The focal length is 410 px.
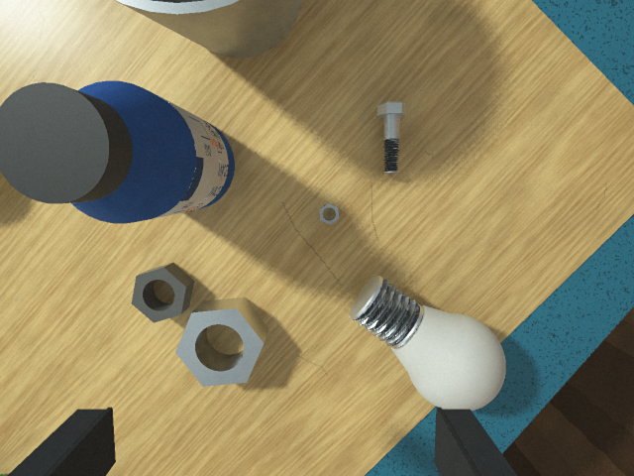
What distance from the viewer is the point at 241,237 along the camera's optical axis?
0.217 meters

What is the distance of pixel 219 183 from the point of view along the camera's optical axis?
0.621ft

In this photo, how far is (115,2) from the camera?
203mm

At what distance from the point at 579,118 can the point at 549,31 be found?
45 millimetres

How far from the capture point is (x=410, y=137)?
209mm

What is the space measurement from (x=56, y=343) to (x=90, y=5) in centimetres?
17.7

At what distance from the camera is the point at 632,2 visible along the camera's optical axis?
200 mm

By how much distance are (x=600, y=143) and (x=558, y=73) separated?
0.135ft

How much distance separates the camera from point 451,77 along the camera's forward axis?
0.672 ft

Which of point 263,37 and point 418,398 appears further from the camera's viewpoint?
point 418,398

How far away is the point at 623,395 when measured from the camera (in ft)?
1.925

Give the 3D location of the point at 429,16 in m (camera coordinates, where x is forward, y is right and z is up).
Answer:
(0.201, 0.055, 0.108)

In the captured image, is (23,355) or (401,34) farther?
(23,355)

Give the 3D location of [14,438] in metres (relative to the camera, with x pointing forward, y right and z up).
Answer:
(0.234, -0.172, -0.114)

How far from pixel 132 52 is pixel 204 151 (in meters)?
0.090

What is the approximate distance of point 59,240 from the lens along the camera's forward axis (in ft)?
0.717
